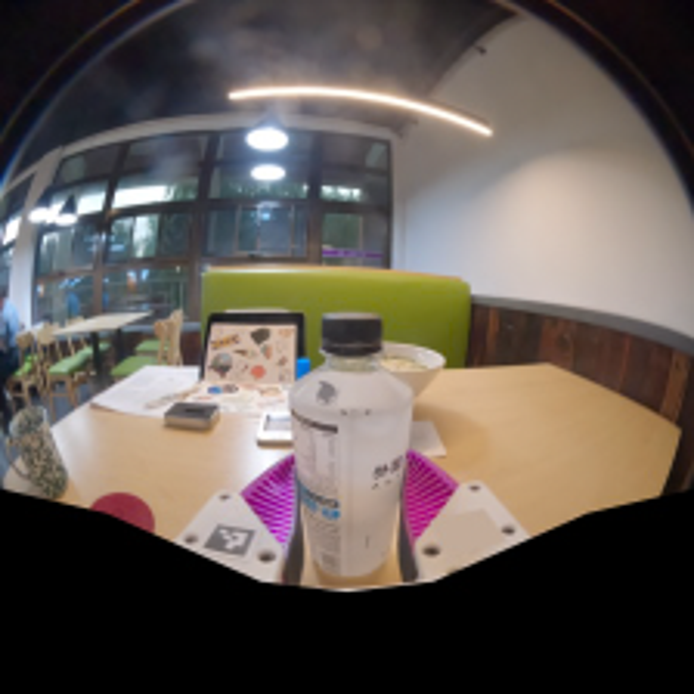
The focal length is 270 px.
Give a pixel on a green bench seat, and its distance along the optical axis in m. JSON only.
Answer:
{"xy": [404, 308], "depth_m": 1.213}

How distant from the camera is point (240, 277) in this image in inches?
43.06

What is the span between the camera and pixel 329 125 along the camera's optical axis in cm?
243.6

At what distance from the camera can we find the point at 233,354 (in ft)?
1.886

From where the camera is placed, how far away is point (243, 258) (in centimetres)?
276.3

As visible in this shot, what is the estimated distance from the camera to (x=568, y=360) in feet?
2.333

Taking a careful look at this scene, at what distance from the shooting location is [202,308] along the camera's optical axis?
1097 millimetres

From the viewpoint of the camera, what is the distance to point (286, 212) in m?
2.769

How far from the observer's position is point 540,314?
0.846 metres

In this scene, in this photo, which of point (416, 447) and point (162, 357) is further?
point (162, 357)

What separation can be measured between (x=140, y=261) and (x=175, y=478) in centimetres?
327.8

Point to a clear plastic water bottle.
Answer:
(351, 466)

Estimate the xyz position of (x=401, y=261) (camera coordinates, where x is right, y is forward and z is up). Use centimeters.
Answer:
(59.3, 292.6, 94.6)

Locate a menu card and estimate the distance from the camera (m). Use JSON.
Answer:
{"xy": [252, 354], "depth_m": 0.581}

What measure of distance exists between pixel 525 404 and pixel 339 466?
0.551 metres

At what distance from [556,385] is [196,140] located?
3.867 m

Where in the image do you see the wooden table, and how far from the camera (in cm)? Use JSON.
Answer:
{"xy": [543, 419], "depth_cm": 40.2}

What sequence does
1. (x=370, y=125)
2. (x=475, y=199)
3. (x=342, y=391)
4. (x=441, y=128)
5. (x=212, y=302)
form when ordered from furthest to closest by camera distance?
(x=370, y=125) > (x=441, y=128) > (x=475, y=199) > (x=212, y=302) > (x=342, y=391)

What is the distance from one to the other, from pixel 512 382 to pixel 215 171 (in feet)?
11.129

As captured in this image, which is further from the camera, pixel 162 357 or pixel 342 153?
pixel 342 153

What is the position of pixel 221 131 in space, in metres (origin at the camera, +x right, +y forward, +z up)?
(-1.544, 2.179, 2.596)

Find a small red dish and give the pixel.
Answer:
(122,512)
